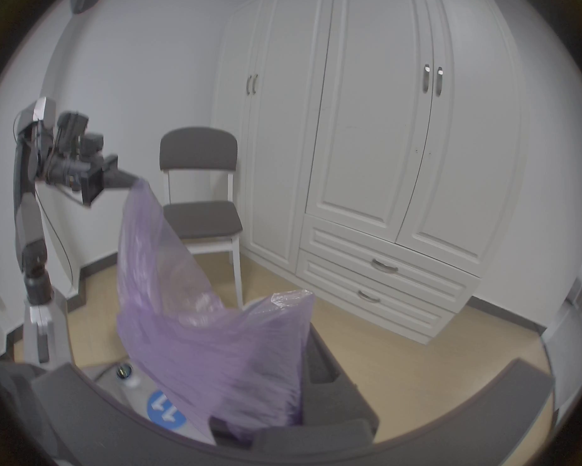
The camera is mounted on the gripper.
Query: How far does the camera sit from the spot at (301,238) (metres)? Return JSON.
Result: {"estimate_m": 0.794}
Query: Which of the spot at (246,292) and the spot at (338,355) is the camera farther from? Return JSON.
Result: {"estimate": "spot at (246,292)"}
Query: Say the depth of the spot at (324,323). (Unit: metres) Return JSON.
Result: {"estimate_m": 0.715}
